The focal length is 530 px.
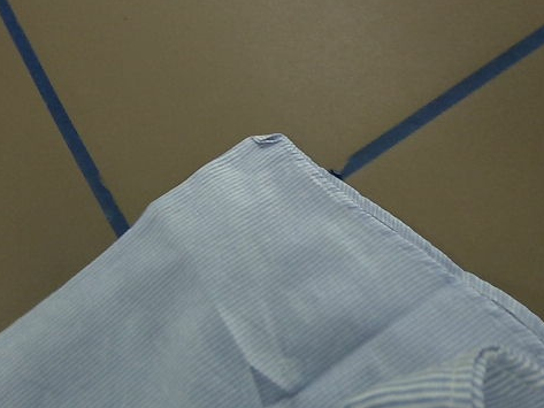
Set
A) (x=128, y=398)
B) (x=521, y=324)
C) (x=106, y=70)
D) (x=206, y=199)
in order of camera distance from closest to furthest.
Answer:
1. (x=521, y=324)
2. (x=128, y=398)
3. (x=206, y=199)
4. (x=106, y=70)

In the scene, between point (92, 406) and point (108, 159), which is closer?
point (92, 406)

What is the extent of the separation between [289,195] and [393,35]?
124mm

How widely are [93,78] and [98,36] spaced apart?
35 mm

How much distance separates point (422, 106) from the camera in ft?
1.02

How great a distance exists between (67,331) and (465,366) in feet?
0.76

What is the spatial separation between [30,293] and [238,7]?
0.749ft

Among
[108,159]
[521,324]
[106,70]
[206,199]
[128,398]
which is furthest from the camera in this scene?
[106,70]

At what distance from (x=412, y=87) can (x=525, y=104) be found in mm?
64

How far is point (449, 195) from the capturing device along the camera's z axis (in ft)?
0.96

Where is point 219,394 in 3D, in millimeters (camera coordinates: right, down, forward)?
(-27, 97, 276)

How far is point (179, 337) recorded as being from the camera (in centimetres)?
29.1

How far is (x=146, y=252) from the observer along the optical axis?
0.31 meters

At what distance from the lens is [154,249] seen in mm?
311

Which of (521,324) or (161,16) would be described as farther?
(161,16)

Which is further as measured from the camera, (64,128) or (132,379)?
(64,128)

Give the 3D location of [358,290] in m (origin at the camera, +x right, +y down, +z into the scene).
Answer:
(0.045, 0.045, 0.275)

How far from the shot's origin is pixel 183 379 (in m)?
0.28

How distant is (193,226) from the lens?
0.31m

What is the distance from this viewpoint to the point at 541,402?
0.22 meters

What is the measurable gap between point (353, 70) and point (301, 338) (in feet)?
0.54

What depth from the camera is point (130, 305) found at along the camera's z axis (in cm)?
30.4

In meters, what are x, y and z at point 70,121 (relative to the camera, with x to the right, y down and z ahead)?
(-0.136, -0.056, 0.362)
